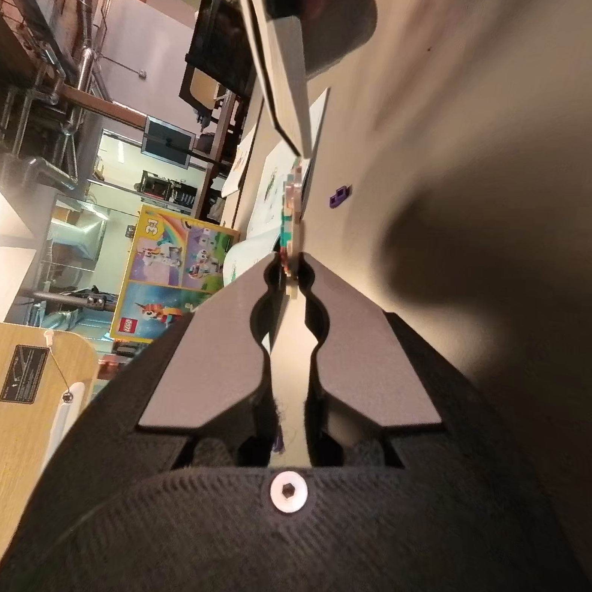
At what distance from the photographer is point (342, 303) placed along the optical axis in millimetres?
101

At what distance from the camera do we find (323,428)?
80mm

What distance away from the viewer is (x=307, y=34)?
0.463 ft

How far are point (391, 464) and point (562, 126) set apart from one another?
4.32 inches

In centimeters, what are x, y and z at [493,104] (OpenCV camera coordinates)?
(7.5, -7.4, 11.4)

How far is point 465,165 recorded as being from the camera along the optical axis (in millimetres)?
120

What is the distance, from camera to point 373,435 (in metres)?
0.07

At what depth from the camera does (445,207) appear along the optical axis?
0.12 metres

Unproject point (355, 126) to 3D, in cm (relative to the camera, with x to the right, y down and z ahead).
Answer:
(4.2, -12.0, 20.8)

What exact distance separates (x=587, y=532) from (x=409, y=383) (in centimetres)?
5.0

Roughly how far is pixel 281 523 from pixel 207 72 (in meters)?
2.32

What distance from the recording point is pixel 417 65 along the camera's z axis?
161mm

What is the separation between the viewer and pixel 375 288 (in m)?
0.15

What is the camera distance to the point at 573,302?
8.1 cm

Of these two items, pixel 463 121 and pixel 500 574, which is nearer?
pixel 500 574

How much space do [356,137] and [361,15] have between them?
6.7cm

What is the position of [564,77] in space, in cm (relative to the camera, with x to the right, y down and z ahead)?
(8.4, -6.9, 9.3)

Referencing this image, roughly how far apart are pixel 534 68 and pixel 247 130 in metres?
0.62

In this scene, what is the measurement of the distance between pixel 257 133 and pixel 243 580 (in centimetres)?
59.4

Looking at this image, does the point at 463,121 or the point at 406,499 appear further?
the point at 463,121

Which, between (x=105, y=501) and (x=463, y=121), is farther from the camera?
(x=463, y=121)
